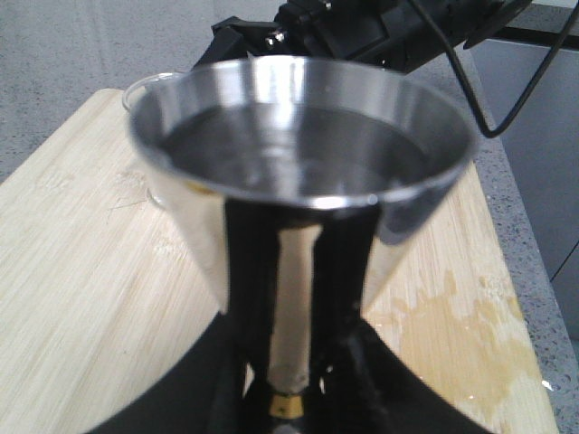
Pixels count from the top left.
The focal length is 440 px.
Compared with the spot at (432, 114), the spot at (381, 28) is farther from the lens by 13.7 cm.
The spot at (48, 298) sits 19.9 cm from the camera.
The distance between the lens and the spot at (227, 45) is 24.4 cm.
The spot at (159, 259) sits 22.0 cm from the camera.
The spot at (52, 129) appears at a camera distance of 33.1 cm.
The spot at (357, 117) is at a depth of 10.9 cm.
